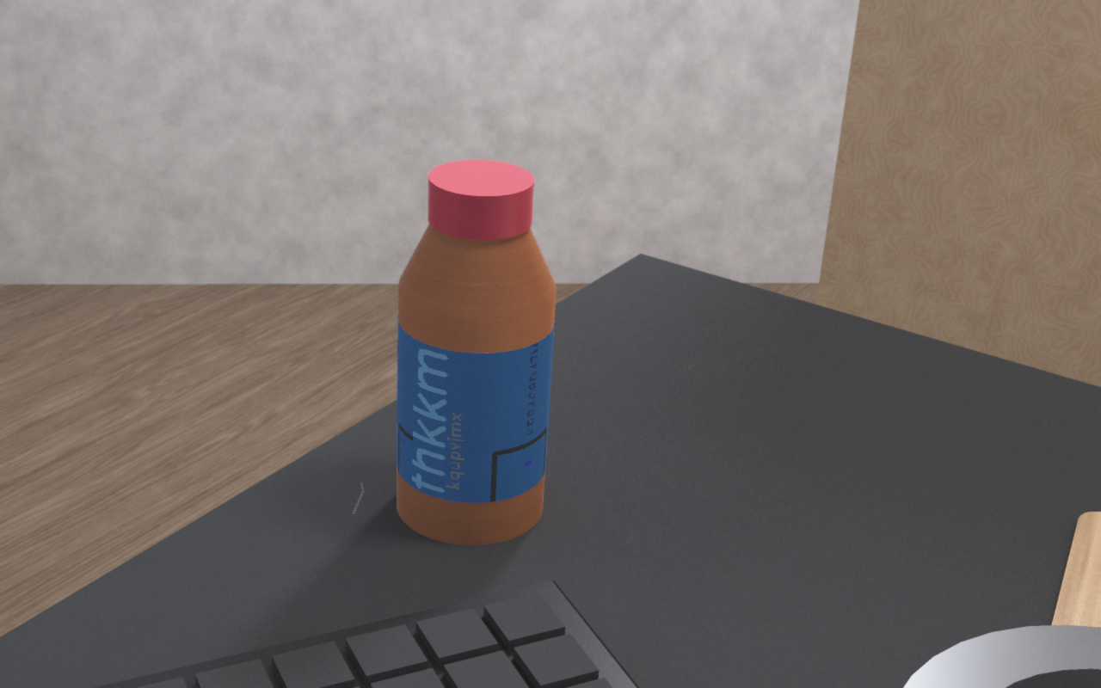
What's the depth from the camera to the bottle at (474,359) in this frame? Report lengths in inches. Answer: 16.9 inches
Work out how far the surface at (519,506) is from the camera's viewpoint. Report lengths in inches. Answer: 18.0 inches
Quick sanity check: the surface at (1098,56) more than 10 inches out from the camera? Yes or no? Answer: yes
